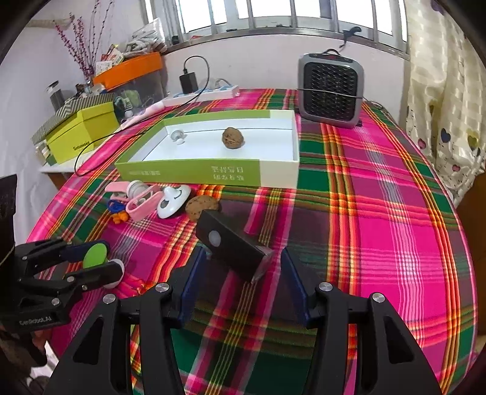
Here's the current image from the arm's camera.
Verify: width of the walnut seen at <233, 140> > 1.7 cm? yes
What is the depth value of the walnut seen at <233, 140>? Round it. 24 cm
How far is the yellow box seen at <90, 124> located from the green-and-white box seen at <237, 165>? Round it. 49 cm
